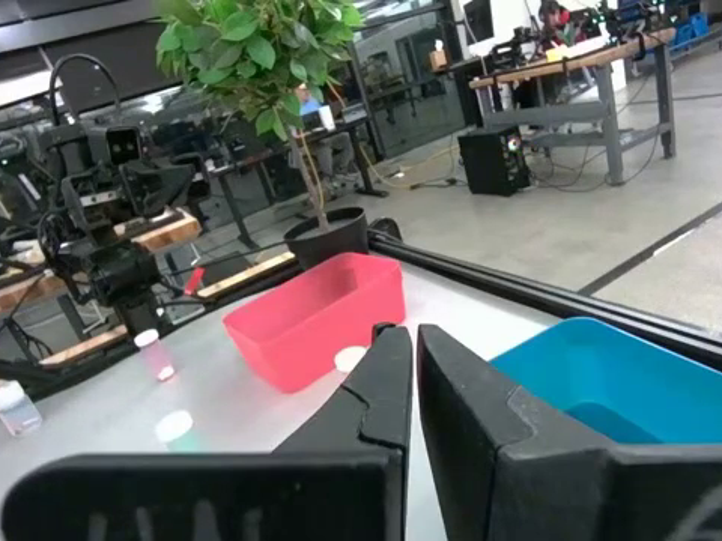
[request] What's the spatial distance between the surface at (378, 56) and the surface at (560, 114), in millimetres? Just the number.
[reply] 2199
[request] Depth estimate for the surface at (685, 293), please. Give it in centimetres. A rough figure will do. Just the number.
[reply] 181
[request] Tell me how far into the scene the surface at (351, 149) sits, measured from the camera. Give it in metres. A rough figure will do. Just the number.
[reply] 4.90
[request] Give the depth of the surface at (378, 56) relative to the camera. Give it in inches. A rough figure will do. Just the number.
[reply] 187
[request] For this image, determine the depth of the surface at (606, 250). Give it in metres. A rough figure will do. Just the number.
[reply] 2.33
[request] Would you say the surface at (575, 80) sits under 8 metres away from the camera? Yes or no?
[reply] yes
